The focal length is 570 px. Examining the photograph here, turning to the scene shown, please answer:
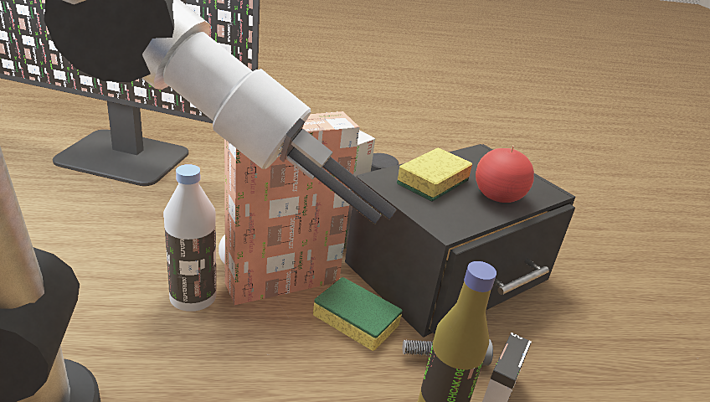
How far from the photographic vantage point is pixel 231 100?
1.665 feet

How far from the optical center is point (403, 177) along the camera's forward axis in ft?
2.788

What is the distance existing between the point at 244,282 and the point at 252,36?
0.423m

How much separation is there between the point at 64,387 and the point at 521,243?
2.021 feet

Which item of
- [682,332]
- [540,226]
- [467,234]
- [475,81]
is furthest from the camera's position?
[475,81]

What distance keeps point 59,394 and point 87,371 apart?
0.062 metres

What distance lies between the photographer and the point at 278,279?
847 millimetres

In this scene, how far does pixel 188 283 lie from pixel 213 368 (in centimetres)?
12.6

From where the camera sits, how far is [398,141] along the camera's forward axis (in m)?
1.387

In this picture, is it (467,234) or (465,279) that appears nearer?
(465,279)

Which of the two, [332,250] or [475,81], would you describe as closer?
[332,250]

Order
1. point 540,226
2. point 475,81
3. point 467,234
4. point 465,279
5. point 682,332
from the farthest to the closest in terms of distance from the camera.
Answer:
1. point 475,81
2. point 682,332
3. point 540,226
4. point 467,234
5. point 465,279

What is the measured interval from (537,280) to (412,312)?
0.243 metres

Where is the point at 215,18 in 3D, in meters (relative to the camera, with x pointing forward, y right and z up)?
(0.965, -0.236, 0.309)

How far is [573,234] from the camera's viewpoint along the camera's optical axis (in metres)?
1.115

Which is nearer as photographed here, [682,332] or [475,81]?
[682,332]

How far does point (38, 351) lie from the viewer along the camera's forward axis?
1.674ft

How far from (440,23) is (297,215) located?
1.898 m

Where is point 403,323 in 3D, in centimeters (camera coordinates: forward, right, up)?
(84.5, 7.3, -18.2)

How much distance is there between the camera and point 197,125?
1331 millimetres

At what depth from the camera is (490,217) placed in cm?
81.3

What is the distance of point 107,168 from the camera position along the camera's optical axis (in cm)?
110.0

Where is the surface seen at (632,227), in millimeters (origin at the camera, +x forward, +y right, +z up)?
(1165, 568, -54)
